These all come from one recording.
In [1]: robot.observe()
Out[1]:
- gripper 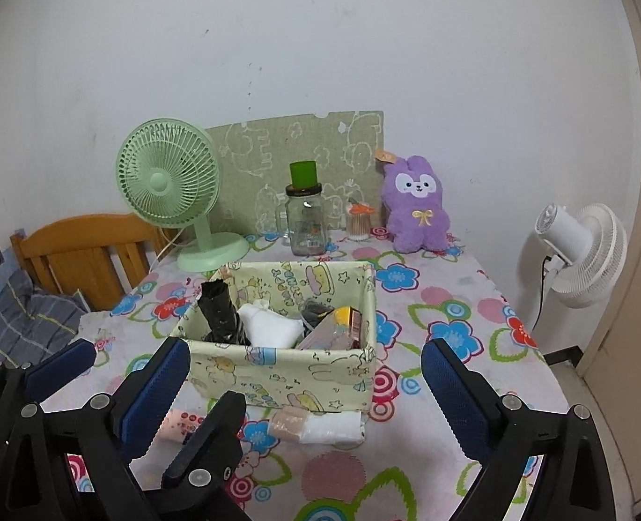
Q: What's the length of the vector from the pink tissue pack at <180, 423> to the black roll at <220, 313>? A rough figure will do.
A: Measured point to point, the pink tissue pack at <180, 423> and the black roll at <220, 313> are 140 mm apart.
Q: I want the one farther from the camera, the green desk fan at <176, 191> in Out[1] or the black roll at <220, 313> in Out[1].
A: Given the green desk fan at <176, 191> in Out[1] and the black roll at <220, 313> in Out[1], the farther one from the lens is the green desk fan.
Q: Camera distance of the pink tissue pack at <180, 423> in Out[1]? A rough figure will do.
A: The z-distance from the camera to the pink tissue pack at <180, 423> in Out[1] is 249 mm.
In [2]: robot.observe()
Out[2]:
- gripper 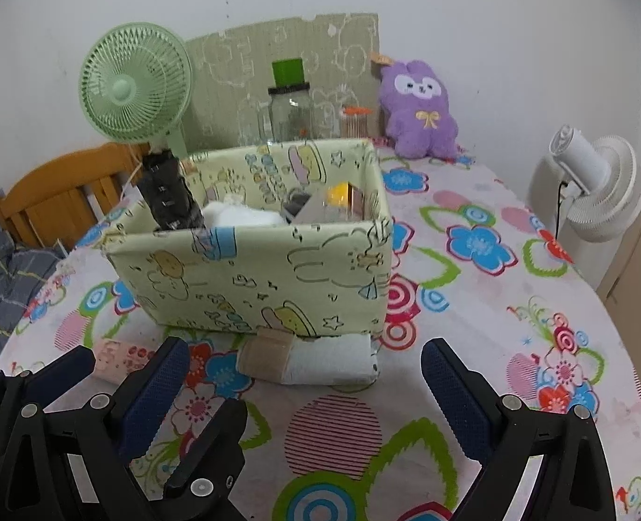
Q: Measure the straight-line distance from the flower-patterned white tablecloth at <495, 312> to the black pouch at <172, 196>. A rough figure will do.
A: From the flower-patterned white tablecloth at <495, 312> to the black pouch at <172, 196> it is 258 mm.
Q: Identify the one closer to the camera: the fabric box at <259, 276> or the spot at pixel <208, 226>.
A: Comparing the fabric box at <259, 276> and the spot at pixel <208, 226>, the smaller distance from the camera belongs to the fabric box at <259, 276>.
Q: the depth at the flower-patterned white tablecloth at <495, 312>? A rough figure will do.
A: The distance between the camera and the flower-patterned white tablecloth at <495, 312> comes out to 205 mm.
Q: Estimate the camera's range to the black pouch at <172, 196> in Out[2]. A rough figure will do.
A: The z-distance from the camera to the black pouch at <172, 196> in Out[2] is 167 mm.
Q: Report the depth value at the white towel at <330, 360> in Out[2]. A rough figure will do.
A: The white towel at <330, 360> in Out[2] has a depth from the camera of 173 mm.
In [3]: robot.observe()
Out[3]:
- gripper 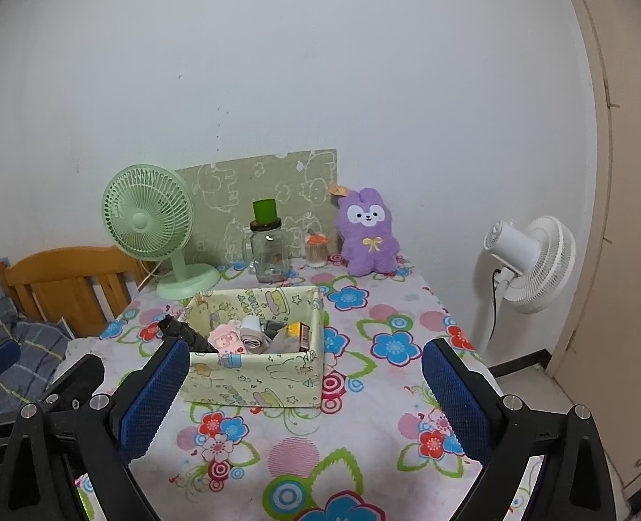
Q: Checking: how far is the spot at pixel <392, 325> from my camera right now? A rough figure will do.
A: From where the picture was taken, the spot at pixel <392, 325> is about 482 mm away.
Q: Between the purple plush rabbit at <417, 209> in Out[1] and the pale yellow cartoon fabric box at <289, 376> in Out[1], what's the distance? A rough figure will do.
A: A straight line from the purple plush rabbit at <417, 209> in Out[1] to the pale yellow cartoon fabric box at <289, 376> in Out[1] would be 432 mm long.
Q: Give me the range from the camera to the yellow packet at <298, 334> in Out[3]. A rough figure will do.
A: The depth at the yellow packet at <298, 334> in Out[3] is 358 mm.
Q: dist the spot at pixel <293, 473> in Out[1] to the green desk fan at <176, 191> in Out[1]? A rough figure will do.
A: distance from the spot at pixel <293, 473> in Out[1] to the green desk fan at <176, 191> in Out[1] is roughly 459 mm
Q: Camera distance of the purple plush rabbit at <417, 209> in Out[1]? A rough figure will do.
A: From where the picture was taken, the purple plush rabbit at <417, 209> in Out[1] is about 552 mm away.
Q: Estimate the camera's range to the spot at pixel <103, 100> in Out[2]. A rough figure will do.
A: The distance between the lens and the spot at pixel <103, 100> in Out[2] is 309 mm.
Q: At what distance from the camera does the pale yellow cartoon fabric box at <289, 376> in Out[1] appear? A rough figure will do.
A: Seen from the camera, the pale yellow cartoon fabric box at <289, 376> in Out[1] lies at a depth of 245 mm.
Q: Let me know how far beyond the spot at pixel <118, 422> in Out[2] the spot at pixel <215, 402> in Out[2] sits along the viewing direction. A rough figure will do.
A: The spot at pixel <215, 402> in Out[2] sits deeper in the scene than the spot at pixel <118, 422> in Out[2], by 115 mm.
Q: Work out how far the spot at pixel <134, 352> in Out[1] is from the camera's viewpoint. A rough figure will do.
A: Relative to the camera, the spot at pixel <134, 352> in Out[1] sits at a depth of 357 mm.
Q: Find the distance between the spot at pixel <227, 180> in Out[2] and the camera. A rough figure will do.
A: The distance between the camera and the spot at pixel <227, 180> in Out[2] comes out to 284 mm.
